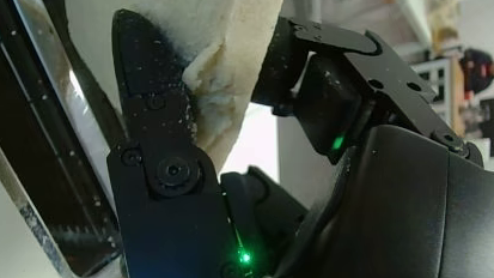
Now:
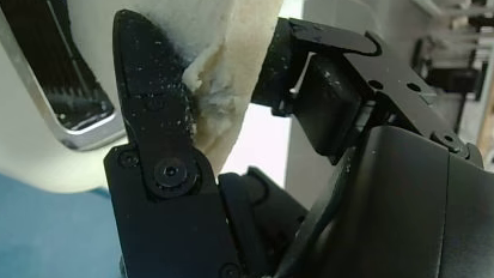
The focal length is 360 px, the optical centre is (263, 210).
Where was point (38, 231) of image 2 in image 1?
out of view
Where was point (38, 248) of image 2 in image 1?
out of view
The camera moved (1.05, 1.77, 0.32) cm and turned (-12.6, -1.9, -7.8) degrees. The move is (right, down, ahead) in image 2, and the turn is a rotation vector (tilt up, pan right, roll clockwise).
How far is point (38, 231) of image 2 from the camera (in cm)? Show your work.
In image 1: out of view, so can't triangulate
Depth ≈ 30.7 cm
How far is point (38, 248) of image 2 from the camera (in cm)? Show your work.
In image 1: out of view, so can't triangulate
Depth ≈ 31.0 cm
